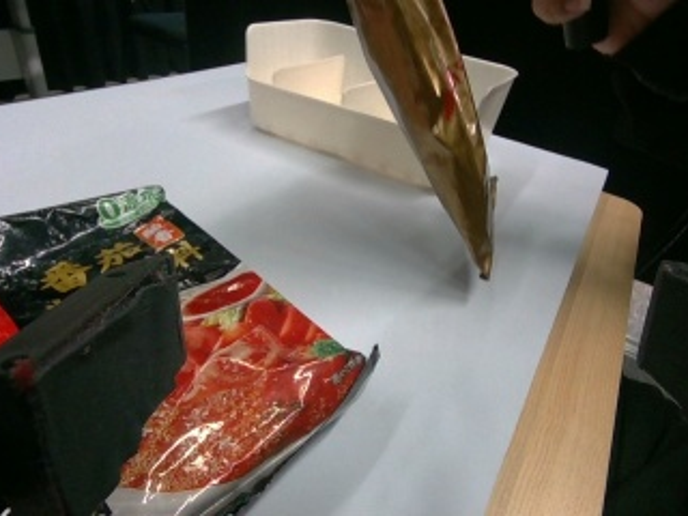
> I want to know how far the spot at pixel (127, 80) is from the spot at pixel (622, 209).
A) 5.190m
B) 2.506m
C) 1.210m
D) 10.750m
B
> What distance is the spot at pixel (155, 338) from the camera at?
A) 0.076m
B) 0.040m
A
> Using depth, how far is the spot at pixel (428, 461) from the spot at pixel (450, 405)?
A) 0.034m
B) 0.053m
A
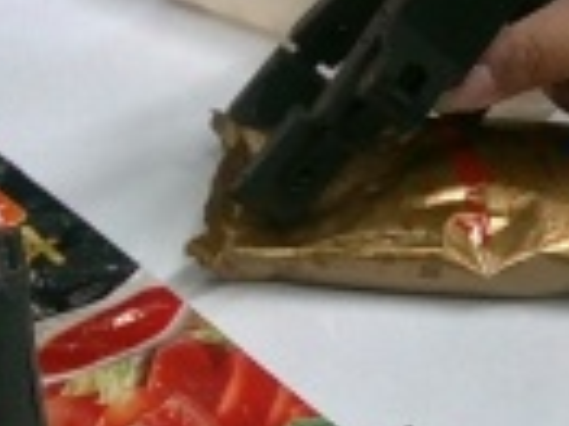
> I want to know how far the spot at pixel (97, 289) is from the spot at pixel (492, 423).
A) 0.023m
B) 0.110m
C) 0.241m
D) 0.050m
B
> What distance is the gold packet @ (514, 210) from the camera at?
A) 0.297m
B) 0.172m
A
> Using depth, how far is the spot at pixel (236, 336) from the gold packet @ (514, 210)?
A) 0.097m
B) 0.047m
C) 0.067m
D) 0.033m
A
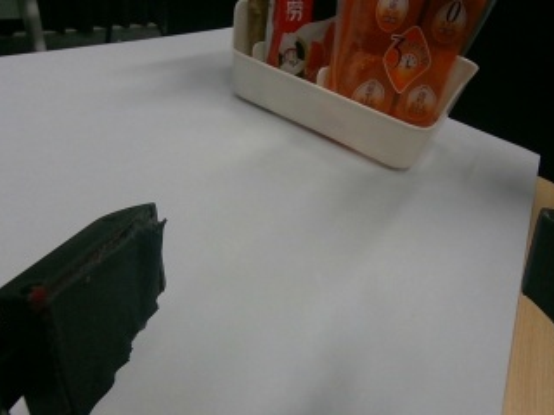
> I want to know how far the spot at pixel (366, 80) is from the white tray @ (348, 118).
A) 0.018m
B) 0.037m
B
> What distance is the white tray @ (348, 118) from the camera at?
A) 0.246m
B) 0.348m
B
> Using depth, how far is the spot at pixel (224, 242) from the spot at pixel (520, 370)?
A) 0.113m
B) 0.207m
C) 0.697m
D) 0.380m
B
